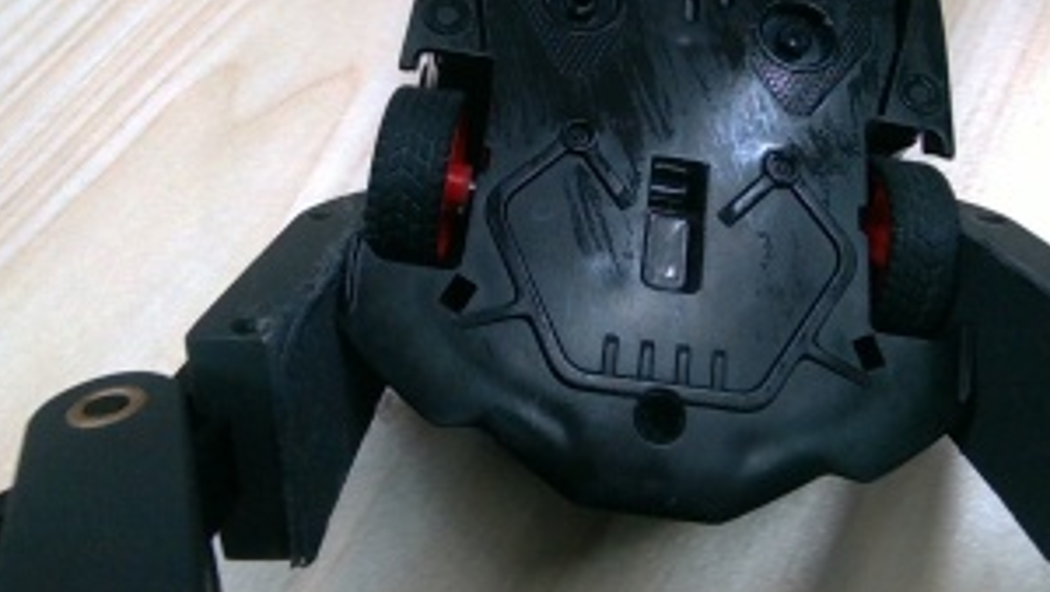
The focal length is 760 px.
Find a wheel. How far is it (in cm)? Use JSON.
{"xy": [421, 187], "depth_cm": 7.4}
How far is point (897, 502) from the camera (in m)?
0.095
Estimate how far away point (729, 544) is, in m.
0.095
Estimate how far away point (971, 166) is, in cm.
11.5
